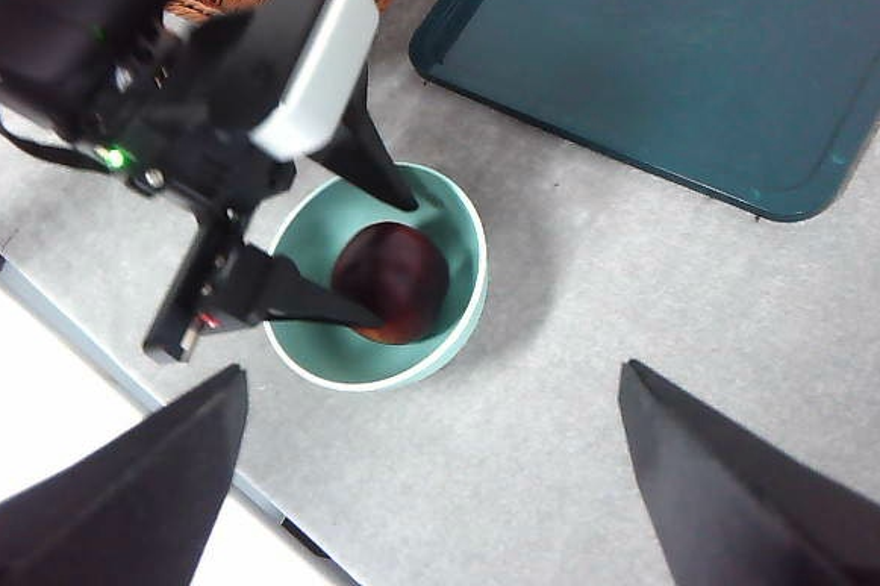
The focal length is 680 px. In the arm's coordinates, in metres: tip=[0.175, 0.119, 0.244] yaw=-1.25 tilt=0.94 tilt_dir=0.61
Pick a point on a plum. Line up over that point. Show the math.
Plum: pixel (388, 279)
Going straight down, the gripper lands at: (607, 520)
Error right in the image ≈ -0.082 m
Error up in the image ≈ 0.100 m
Image right, in the arm's axes = (cos(yaw), sin(yaw)) = (cos(-1.25), sin(-1.25)) = (0.315, -0.949)
Image up, in the arm's axes = (-sin(yaw), cos(yaw)) = (0.949, 0.315)
Move = error right × image right + error up × image up = -0.082 × (0.315, -0.949) + 0.100 × (0.949, 0.315) = (0.069, 0.109) m
New position = tip + move = (0.175, 0.119) + (0.069, 0.109) = (0.244, 0.228) m
Length of the move = √(0.069² + 0.109²) = 0.129 m
Lined up to begin with (within 0.02 m)? 0.129 ≥ 0.02, so no
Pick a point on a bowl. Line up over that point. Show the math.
Bowl: pixel (459, 240)
Going straight down, the gripper lands at: (607, 520)
Error right in the image ≈ -0.057 m
Error up in the image ≈ 0.135 m
Image right, in the arm's axes = (cos(yaw), sin(yaw)) = (cos(-1.25), sin(-1.25)) = (0.315, -0.949)
Image up, in the arm's axes = (-sin(yaw), cos(yaw)) = (0.949, 0.315)
Move = error right × image right + error up × image up = -0.057 × (0.315, -0.949) + 0.135 × (0.949, 0.315) = (0.110, 0.097) m
New position = tip + move = (0.175, 0.119) + (0.110, 0.097) = (0.285, 0.216) m
Length of the move = √(0.110² + 0.097²) = 0.147 m
Lined up to begin with (within 0.02 m)? 0.147 ≥ 0.02, so no
